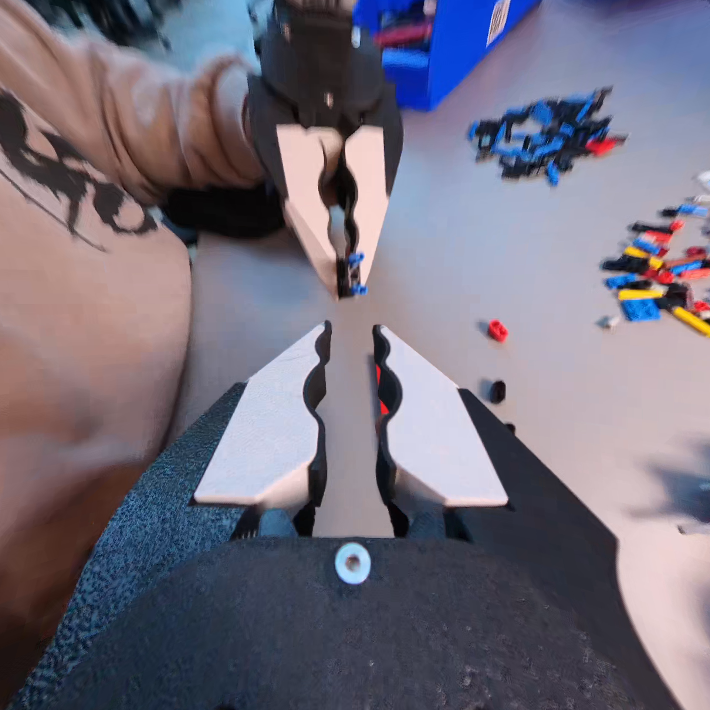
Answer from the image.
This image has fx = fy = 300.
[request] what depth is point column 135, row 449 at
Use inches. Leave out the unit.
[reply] 8.2
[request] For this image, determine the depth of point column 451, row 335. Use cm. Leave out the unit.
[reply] 22.0
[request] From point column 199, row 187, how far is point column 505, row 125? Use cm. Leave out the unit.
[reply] 32.7
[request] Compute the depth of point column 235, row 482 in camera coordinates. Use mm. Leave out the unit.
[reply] 66
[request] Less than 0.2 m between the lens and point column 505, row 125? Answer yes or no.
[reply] No
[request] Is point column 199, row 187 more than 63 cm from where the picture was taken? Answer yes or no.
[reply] No
